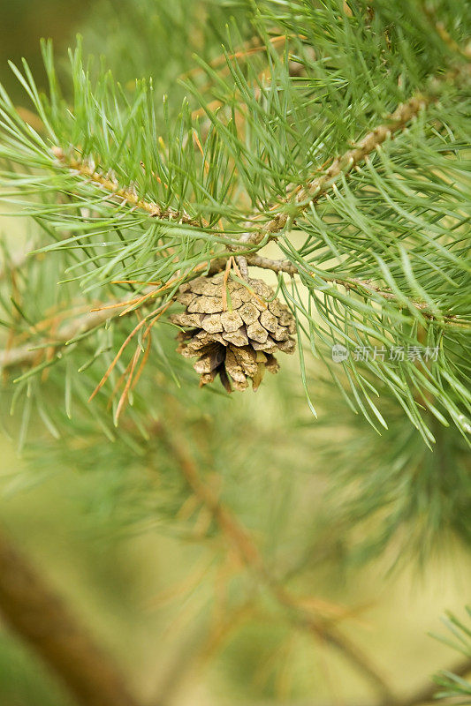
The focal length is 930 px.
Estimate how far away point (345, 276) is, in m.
0.327
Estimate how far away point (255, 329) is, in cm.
32.8
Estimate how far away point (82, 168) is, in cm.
30.8
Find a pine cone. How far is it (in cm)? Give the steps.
Pixel: (232, 330)
Endpoints: (177, 296), (292, 352)
Size in the image = √((292 − 177)² + (352 − 296)²) = 128 px
Physical size ≈ 4.6 cm
Distance from the camera = focal length × physical size ÷ size in the image = 930 × 4.6 ÷ 128 = 33.4 cm
